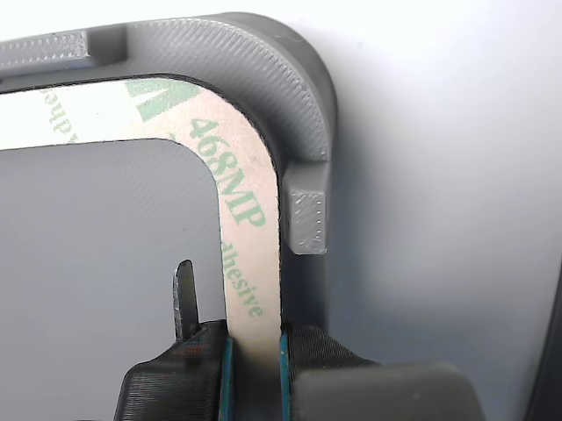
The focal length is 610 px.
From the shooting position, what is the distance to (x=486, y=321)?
0.654ft

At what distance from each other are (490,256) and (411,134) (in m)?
0.05

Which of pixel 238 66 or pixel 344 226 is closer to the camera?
pixel 238 66

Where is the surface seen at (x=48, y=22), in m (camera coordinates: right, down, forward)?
(-0.081, -0.068, 0.175)

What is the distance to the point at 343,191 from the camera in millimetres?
188

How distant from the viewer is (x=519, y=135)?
0.17 m

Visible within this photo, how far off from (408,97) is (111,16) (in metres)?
0.10

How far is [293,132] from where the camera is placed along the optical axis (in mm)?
126

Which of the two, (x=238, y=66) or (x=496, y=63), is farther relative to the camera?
(x=496, y=63)

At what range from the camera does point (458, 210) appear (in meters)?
0.19

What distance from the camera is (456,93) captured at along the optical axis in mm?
172

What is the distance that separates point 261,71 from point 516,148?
95 mm

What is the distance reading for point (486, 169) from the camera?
7.07 inches

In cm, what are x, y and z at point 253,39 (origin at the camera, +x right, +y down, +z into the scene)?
(-0.8, -3.8, 11.8)

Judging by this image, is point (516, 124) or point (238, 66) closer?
point (238, 66)

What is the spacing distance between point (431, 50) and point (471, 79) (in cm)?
1.5

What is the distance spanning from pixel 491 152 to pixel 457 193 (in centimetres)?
1.7

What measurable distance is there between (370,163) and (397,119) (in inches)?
0.64

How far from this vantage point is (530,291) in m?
0.19

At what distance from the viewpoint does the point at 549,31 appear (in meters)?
0.16

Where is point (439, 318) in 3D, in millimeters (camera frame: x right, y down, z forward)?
(51, 32, 201)
